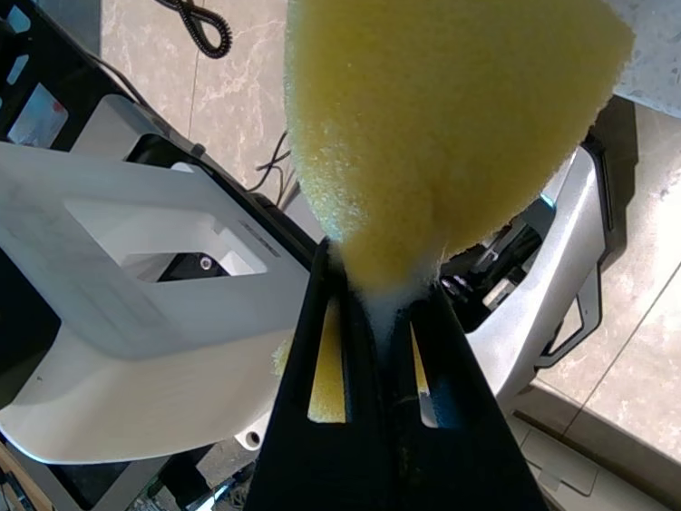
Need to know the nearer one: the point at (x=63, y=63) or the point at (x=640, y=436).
The point at (x=63, y=63) is nearer.
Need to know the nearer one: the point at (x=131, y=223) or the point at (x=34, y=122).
The point at (x=131, y=223) is nearer.
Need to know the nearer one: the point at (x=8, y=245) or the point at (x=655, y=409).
The point at (x=8, y=245) is nearer.
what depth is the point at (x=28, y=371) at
The camera is 20.0 cm from the point at (x=28, y=371).
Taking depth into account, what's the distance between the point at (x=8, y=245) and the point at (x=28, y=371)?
Around 4.8 cm.
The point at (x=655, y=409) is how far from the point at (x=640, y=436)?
About 7.0 cm apart.
